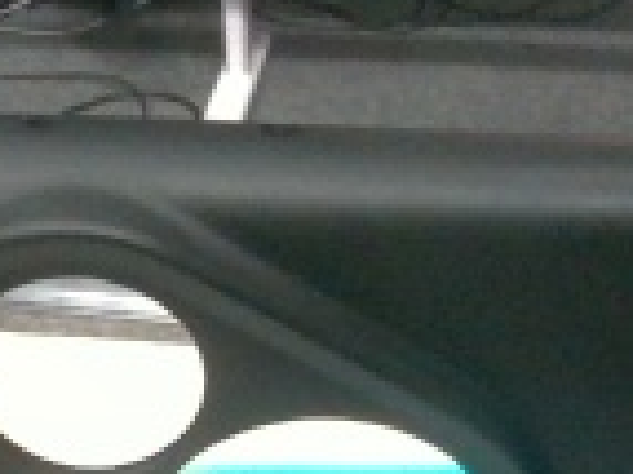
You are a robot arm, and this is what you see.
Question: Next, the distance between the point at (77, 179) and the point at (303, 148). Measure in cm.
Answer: 1.7 cm

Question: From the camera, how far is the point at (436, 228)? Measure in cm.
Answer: 7.0 cm

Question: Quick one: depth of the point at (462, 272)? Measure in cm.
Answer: 7.1 cm

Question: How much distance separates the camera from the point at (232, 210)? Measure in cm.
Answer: 7.0 cm

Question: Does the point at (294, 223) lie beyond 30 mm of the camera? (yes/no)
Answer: yes

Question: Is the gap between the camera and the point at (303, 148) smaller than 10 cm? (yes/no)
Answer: yes

